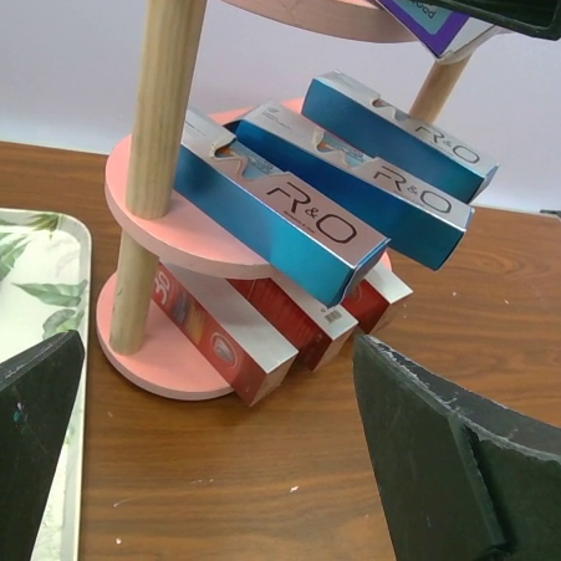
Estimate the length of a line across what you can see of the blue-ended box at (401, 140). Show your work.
Real span ≈ 19.1 cm
Endpoints: (309, 87), (484, 188)
Span in the image = √((484 - 309)² + (188 - 87)²) = 202 px
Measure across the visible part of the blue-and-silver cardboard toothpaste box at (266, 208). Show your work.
Real span ≈ 5.7 cm
Endpoints: (244, 242), (290, 174)
Span in the image = √((290 - 244)² + (242 - 174)²) = 82 px
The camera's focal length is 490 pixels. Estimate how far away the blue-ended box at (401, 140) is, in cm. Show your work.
Distance = focal length × real span / span in the image = 490 × 19.1 / 202 = 46.3 cm
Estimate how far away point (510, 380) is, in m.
0.579
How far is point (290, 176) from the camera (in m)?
0.335
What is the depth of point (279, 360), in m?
0.409
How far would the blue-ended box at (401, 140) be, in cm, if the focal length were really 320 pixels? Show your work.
Distance = focal length × real span / span in the image = 320 × 19.1 / 202 = 30.3 cm
